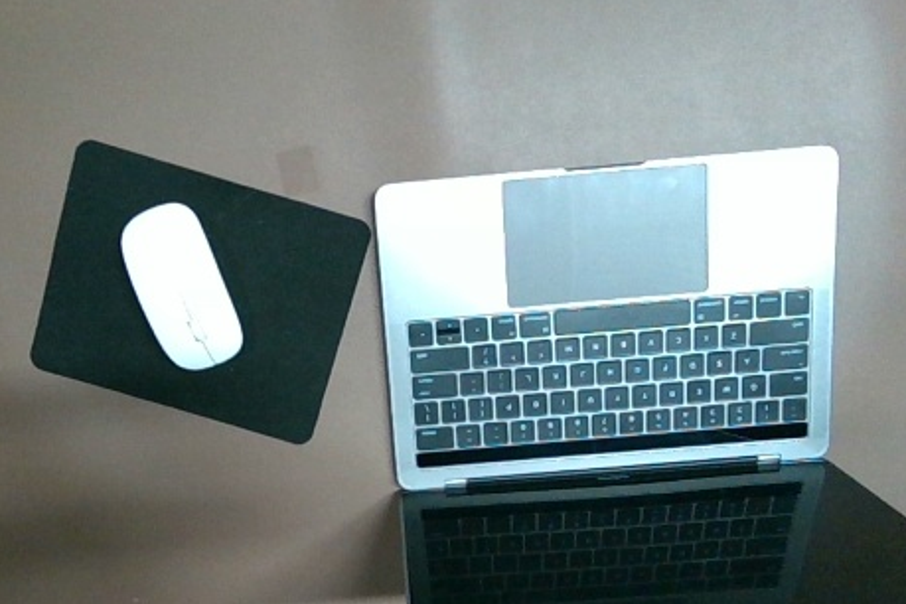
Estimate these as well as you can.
> Can you estimate how wide the silver-grey laptop actually is?
[1] 9.7 centimetres [2] 20.5 centimetres [3] 4.6 centimetres
[2] 20.5 centimetres
> what is distance of the silver-grey laptop to the camera
[1] 34.2 centimetres [2] 51.4 centimetres
[2] 51.4 centimetres
